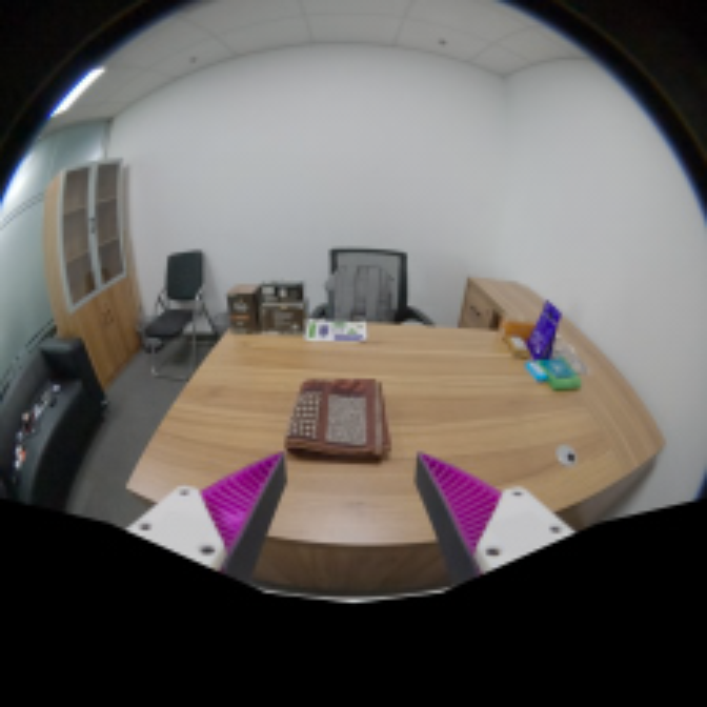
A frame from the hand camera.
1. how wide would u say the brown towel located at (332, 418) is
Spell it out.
seventeen centimetres
